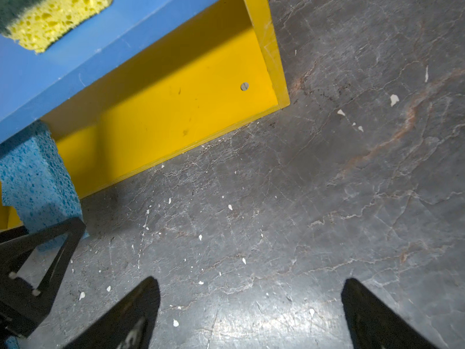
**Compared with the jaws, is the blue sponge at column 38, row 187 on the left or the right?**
Left

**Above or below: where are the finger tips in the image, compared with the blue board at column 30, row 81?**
Below

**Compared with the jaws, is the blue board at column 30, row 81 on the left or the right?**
Left

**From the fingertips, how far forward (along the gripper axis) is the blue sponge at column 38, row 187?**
10.1 centimetres

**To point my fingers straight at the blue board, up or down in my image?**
Up

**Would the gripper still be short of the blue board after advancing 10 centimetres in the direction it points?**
No

